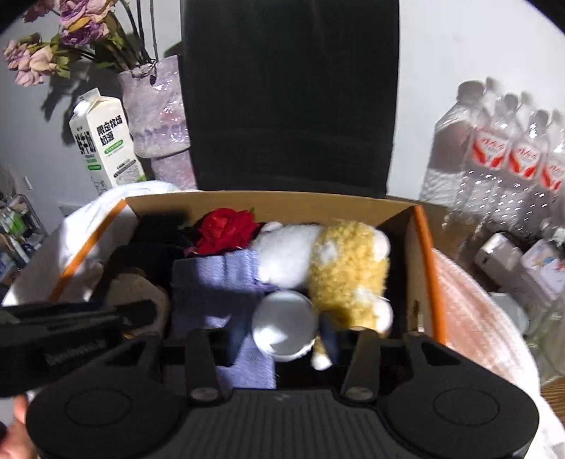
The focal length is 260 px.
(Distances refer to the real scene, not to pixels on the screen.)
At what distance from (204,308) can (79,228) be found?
23.0cm

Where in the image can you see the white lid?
[285,327]

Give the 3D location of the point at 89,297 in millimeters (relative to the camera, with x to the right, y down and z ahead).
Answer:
(-211, 46, 225)

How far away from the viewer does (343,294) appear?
0.16 m

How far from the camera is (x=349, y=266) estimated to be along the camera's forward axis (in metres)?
0.17

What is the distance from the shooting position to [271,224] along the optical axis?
0.730 ft

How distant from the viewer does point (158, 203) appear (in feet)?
0.88

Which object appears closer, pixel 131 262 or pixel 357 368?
pixel 357 368

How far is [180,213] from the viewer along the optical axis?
0.27 meters

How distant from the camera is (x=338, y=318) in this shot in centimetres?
15.5

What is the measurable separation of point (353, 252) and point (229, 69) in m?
0.25

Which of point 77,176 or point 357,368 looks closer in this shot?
point 357,368

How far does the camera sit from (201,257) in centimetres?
21.0

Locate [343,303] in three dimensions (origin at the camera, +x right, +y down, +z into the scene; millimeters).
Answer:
(36, 30, 157)

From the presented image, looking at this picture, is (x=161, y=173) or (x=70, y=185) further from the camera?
(x=70, y=185)

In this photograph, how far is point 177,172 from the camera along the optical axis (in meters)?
0.38

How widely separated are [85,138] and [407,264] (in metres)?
0.46

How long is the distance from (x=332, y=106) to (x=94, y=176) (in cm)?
38.9
